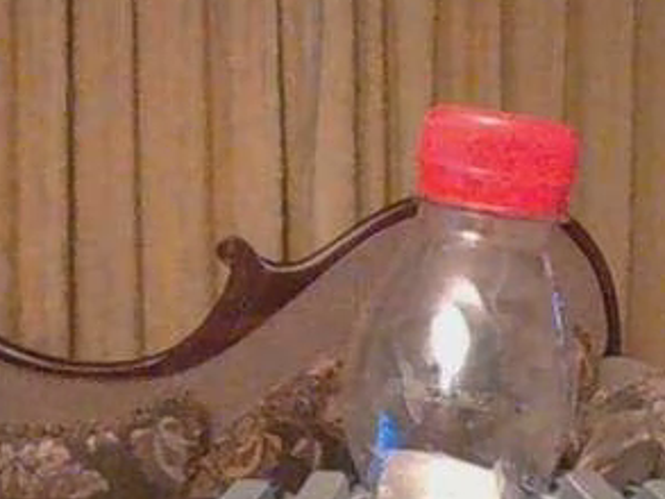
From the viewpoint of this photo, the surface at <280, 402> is 1.63 m away.
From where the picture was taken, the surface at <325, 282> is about 1.87 m away.
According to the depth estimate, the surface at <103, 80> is 2.38 m from the camera.
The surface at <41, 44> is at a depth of 2.37 m.
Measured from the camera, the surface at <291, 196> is 2.39 m away.
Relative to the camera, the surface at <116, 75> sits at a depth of 2.38 m.
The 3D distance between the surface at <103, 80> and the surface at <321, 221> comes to 0.68 m.
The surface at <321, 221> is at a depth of 2.39 m.
